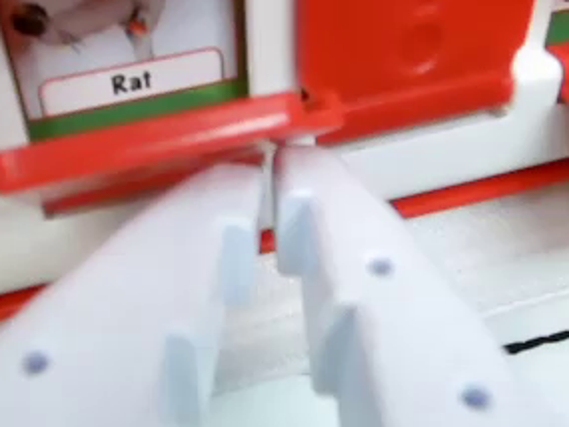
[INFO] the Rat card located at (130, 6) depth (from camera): 2.8 in
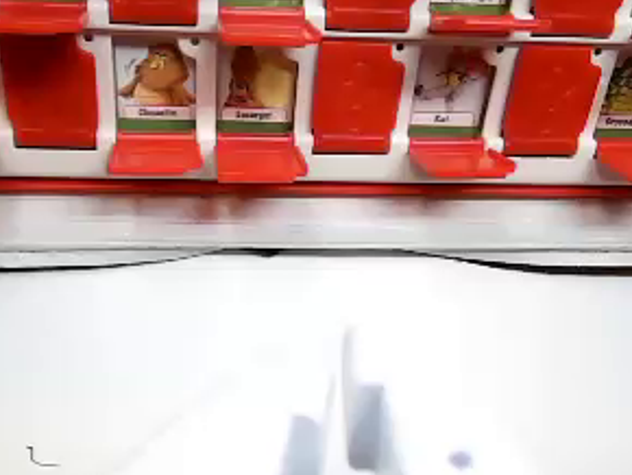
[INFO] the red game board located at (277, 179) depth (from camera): 9.1 in
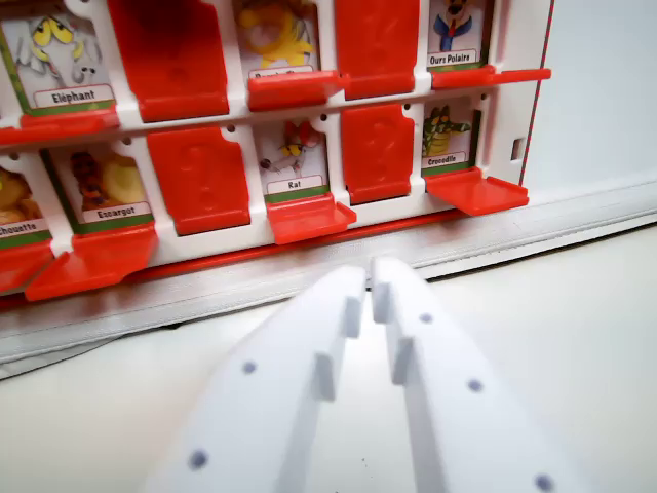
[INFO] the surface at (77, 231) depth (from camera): 4.8 in
